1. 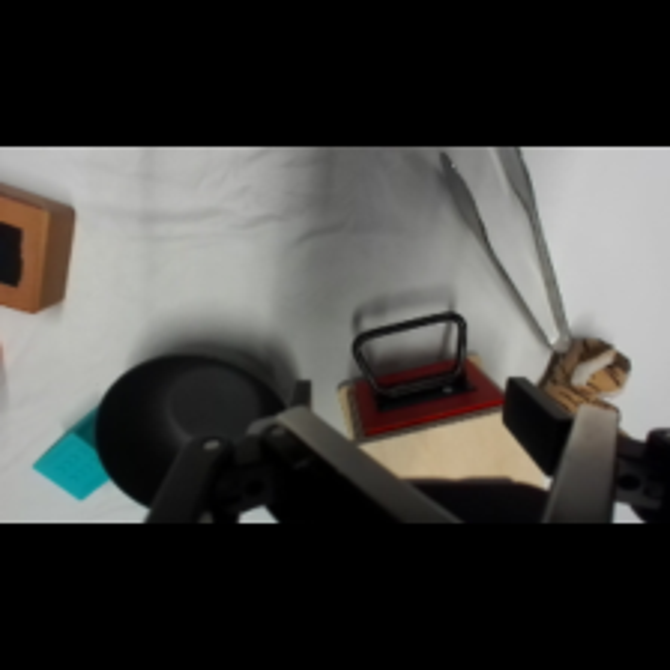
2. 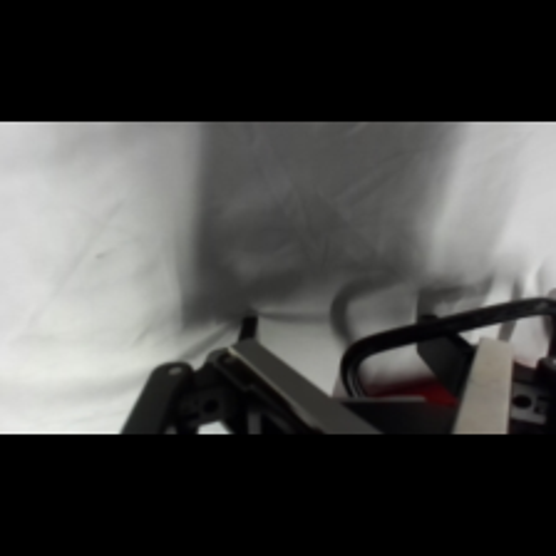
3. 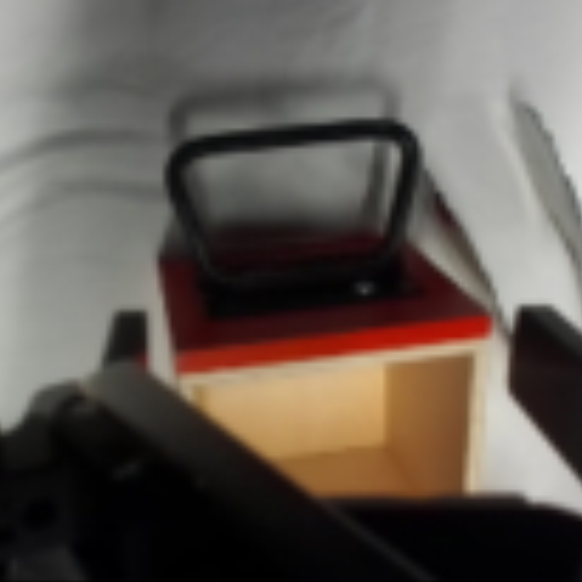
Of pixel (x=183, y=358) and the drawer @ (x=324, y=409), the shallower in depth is pixel (x=183, y=358).
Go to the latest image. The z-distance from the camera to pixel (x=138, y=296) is 32 cm.
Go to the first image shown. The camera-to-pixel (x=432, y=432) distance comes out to 29 cm.
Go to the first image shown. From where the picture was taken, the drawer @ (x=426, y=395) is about 33 cm away.
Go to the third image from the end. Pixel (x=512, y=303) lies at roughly 38 cm from the camera.
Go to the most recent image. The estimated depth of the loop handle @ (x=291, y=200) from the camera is 32 cm.
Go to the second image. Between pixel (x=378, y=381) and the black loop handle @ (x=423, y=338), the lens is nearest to the black loop handle @ (x=423, y=338).
